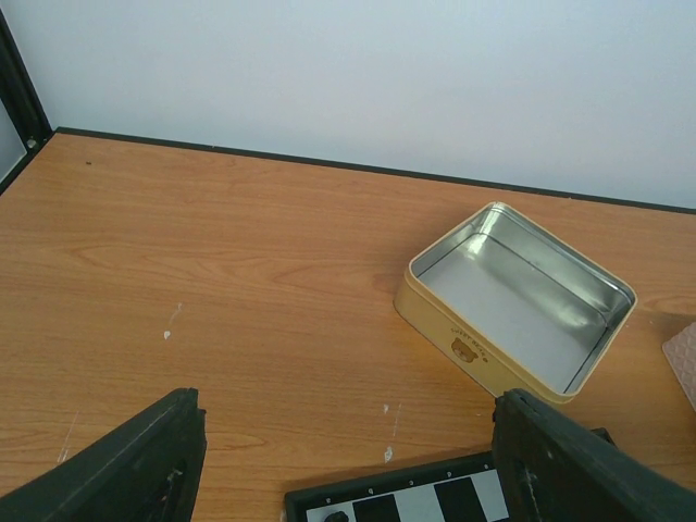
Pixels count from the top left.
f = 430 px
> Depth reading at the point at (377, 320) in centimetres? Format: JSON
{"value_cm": 43.0}
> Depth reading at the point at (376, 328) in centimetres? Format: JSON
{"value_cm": 42.3}
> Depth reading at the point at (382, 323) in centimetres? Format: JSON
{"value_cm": 42.8}
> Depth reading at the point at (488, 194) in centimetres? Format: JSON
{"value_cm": 60.4}
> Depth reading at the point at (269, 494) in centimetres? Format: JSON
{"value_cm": 31.0}
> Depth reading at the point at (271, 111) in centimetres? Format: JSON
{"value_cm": 56.8}
